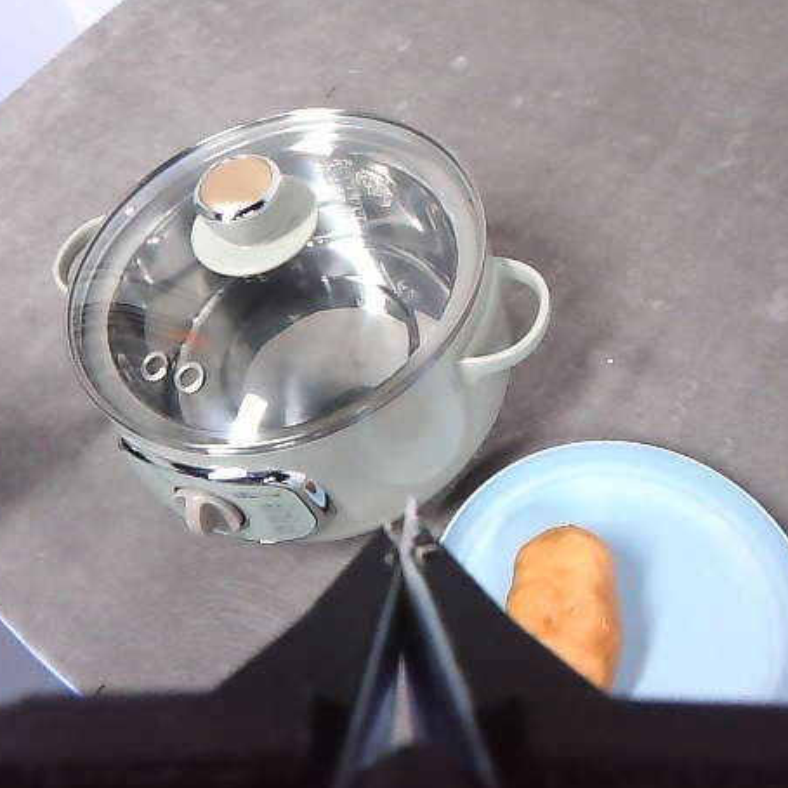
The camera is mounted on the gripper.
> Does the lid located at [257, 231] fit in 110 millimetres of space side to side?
no
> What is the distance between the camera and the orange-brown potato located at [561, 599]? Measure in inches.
Around 15.3 inches.
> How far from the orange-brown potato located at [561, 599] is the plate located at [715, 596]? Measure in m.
0.097 metres or so.
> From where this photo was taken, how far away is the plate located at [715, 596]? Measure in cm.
The plate located at [715, 596] sits about 42.3 centimetres away.
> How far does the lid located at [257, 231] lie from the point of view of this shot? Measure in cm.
It's about 39.8 centimetres away.
